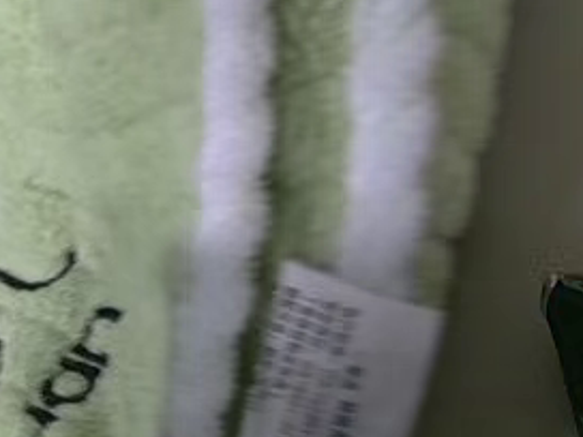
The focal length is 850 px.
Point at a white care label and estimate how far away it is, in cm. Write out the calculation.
Location: (344, 382)
Endpoints: (257, 370), (414, 419)
Apparent size = √((414 − 257)² + (419 − 370)²) = 164 px
Real size ≈ 1.8 cm
Distance = focal length × real size ÷ apparent size = 850 × 1.8 ÷ 164 = 9.3 cm
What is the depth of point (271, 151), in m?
0.090
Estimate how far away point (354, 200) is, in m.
0.089
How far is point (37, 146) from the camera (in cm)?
13.8
